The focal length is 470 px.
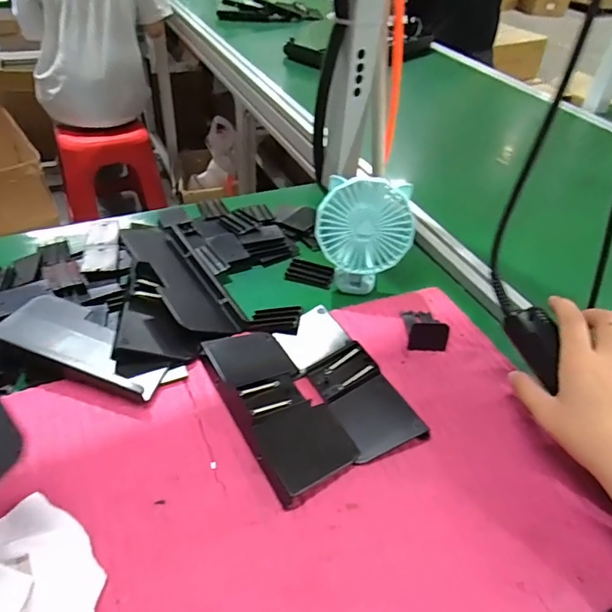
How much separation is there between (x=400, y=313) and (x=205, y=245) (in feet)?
0.79

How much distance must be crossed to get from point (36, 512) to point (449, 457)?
31.2 cm

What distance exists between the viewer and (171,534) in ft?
1.08

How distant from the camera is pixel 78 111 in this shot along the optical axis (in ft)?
4.86

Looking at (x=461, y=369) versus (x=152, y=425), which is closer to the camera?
(x=152, y=425)

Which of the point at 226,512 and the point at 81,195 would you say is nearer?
the point at 226,512

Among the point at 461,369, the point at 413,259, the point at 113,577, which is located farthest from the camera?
the point at 413,259

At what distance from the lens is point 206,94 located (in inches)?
97.36

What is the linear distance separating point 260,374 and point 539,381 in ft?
0.78

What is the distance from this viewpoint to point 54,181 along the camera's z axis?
5.817 feet

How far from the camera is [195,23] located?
1.34 meters

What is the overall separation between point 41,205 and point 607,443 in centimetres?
154.3

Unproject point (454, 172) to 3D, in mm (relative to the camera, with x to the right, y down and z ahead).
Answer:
(585, -525, 1870)

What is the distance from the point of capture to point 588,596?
32.1 cm

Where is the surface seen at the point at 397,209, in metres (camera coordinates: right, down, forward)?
(0.093, -0.098, 0.485)

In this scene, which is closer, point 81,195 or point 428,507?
point 428,507

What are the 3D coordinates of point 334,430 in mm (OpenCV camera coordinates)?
(23, 103, 392)

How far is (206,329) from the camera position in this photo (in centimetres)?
47.8

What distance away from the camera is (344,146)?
66.2cm

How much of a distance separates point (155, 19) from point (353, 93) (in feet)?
3.95

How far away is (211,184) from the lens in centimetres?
177.7

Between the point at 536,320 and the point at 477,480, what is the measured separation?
141 mm

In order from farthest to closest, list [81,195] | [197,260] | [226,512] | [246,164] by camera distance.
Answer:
[81,195] → [246,164] → [197,260] → [226,512]
